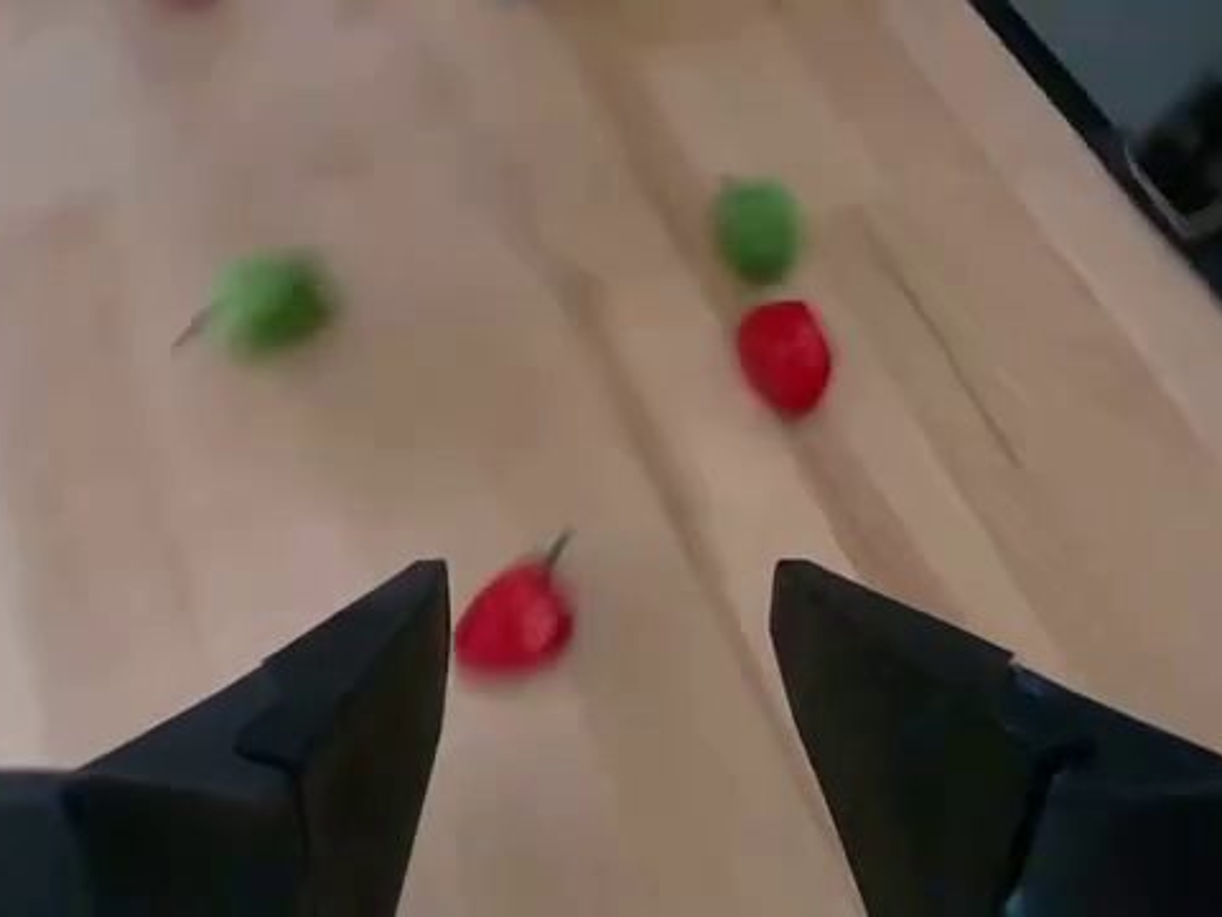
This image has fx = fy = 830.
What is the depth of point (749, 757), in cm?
23.2
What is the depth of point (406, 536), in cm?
25.2
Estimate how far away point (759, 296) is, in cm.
29.5
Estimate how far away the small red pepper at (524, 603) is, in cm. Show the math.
Actual size ≈ 2.7 cm
Edges: (472, 603), (568, 603)
Size in the image = 568 - 472 = 96 px
Distance from the camera = focal length · actual size / size in the image = 830 · 2.7 / 96 = 23.3 cm
